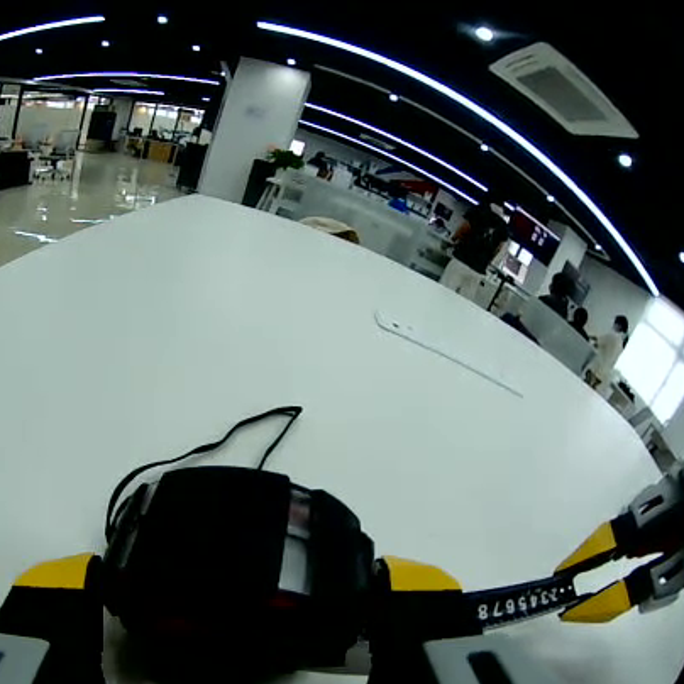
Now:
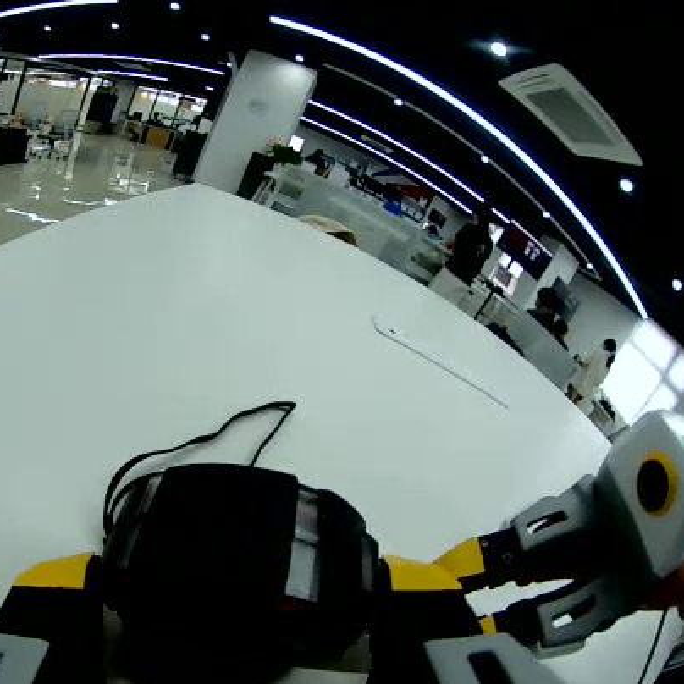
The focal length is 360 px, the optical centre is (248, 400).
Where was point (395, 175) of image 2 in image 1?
[398, 171]
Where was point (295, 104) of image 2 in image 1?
[292, 108]
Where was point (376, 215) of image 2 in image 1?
[380, 212]
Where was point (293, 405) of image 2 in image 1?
[299, 409]
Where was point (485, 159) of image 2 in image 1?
[484, 148]
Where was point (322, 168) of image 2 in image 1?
[325, 170]
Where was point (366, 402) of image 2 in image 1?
[371, 398]
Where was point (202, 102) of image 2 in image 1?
[200, 113]
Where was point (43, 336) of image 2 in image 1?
[43, 352]
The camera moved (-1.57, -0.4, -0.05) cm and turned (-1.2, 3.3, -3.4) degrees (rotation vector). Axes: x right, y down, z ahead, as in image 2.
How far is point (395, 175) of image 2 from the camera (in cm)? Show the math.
Same point in image 1: (398, 171)
Lens distortion: too large to triangulate
Depth by eye ≈ 493.2 cm
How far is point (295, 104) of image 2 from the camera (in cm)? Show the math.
Same point in image 1: (292, 108)
Lens distortion: too large to triangulate
Depth by eye ≈ 389.0 cm
